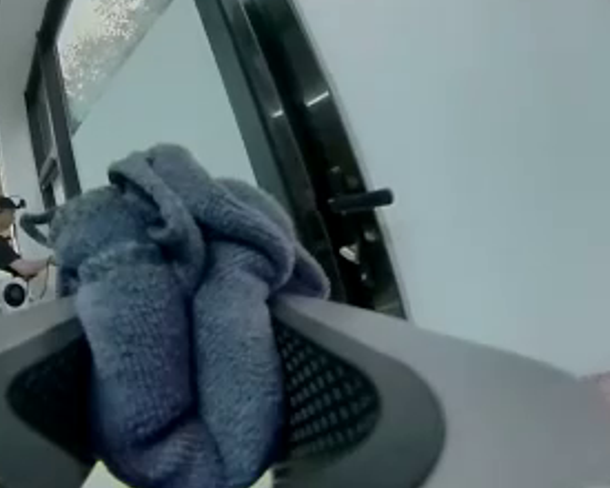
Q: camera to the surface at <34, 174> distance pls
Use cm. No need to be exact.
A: 216
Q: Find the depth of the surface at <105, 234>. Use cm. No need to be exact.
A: 8
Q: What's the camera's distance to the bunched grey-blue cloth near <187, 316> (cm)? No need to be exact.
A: 9
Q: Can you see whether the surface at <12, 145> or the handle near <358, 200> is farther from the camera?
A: surface at <12, 145>
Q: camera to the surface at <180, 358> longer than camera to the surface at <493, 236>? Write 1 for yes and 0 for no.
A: 0
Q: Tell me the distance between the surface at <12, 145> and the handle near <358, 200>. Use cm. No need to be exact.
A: 301
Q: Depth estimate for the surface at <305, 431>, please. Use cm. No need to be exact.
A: 10
